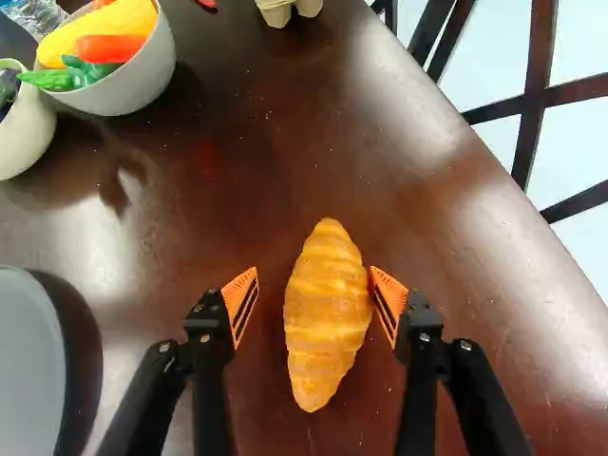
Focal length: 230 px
how wide the croissant is?
a: 5.1 inches
b: 2.6 inches
c: 10.1 inches
b
What's the distance from my viewpoint to the dark wooden table?
a: 13.5 inches
b: 23.0 inches
c: 8.0 inches
c
How long is the croissant?
a: 5.5 inches
b: 3.0 inches
a
